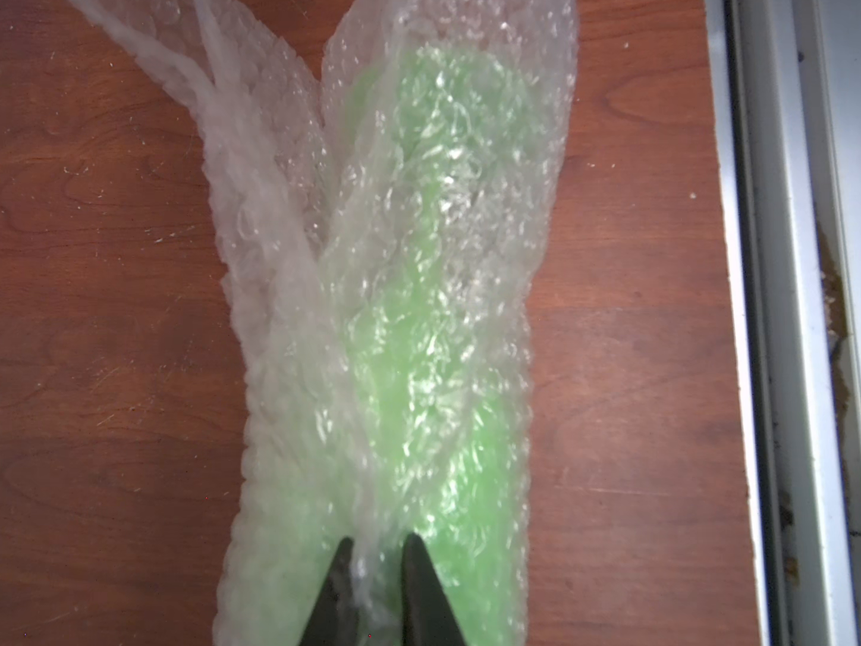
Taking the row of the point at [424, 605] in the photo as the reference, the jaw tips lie above it.
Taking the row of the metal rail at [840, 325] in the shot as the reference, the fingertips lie below it.
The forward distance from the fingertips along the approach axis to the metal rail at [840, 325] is 7.9 cm.
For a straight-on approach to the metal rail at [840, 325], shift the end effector 18.2 cm to the right and 1.5 cm up.
